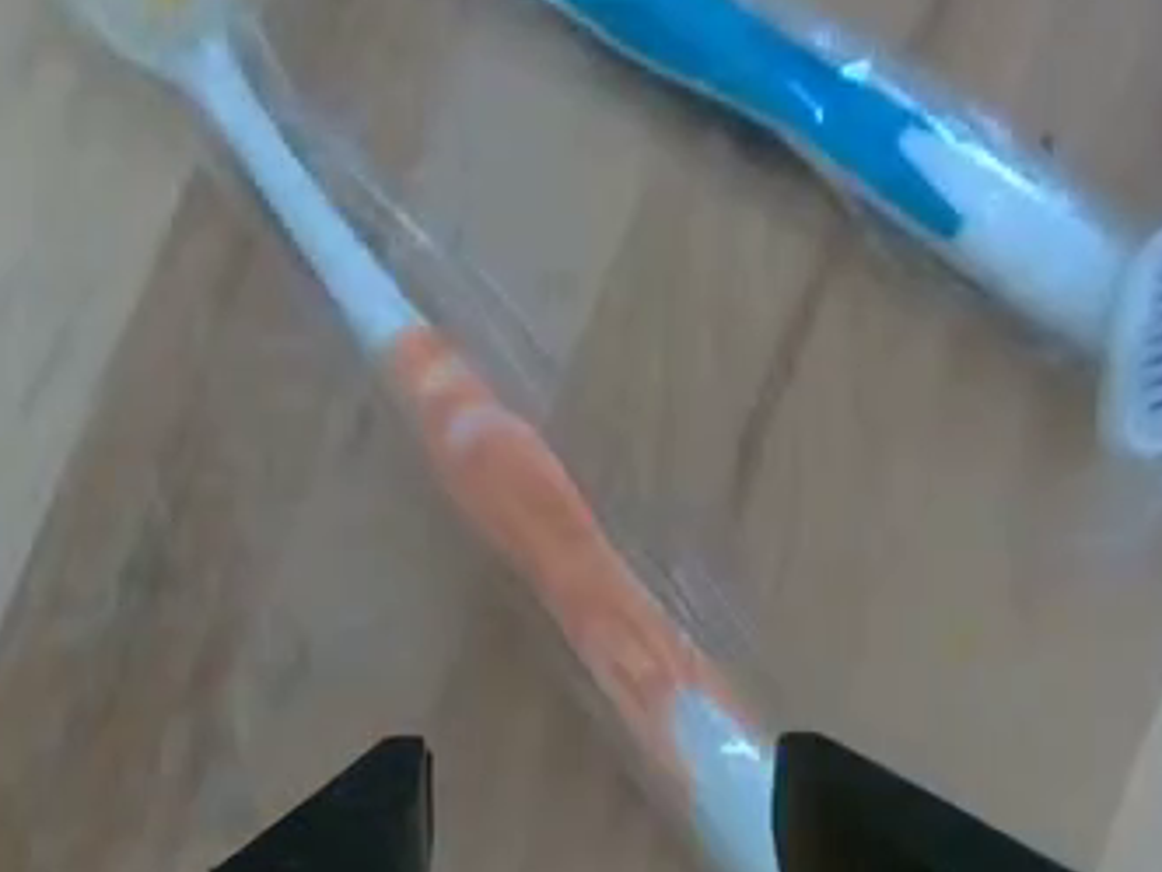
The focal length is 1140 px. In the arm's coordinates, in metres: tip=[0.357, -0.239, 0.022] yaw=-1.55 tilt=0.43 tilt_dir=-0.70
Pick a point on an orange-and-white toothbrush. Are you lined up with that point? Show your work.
Orange-and-white toothbrush: at (533, 516)
Where the gripper would land: (509, 729)
Gap right in the picture ≈ 0.004 m
Gap up in the picture ≈ 0.025 m
Picture right, in the arm's axes = (cos(yaw), sin(yaw)) = (cos(-1.55), sin(-1.55)) = (0.021, -1.000)
Picture up, in the arm's axes = (-sin(yaw), cos(yaw)) = (1.000, 0.021)
Move = gap right × picture right + gap up × picture up = 0.004 × (0.021, -1.000) + 0.025 × (1.000, 0.021) = (0.025, -0.003) m
Target = tip + move = (0.357, -0.239) + (0.025, -0.003) = (0.382, -0.242) m
Length of the move = √(0.025² + (-0.003)²) = 0.025 m
Lined up (within 0.02 m)? 0.025 ≥ 0.02, so no
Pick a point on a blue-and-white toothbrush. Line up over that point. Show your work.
Blue-and-white toothbrush: at (831, 110)
Where the gripper would land: (509, 729)
Gap right in the picture ≈ 0.037 m
Gap up in the picture ≈ 0.072 m
Picture right, in the arm's axes = (cos(yaw), sin(yaw)) = (cos(-1.55), sin(-1.55)) = (0.021, -1.000)
Picture up, in the arm's axes = (-sin(yaw), cos(yaw)) = (1.000, 0.021)
Move = gap right × picture right + gap up × picture up = 0.037 × (0.021, -1.000) + 0.072 × (1.000, 0.021) = (0.073, -0.035) m
Target = tip + move = (0.357, -0.239) + (0.073, -0.035) = (0.430, -0.274) m
Length of the move = √(0.073² + (-0.035)²) = 0.081 m
Lined up before moving (within 0.02 m)? 0.081 ≥ 0.02, so no
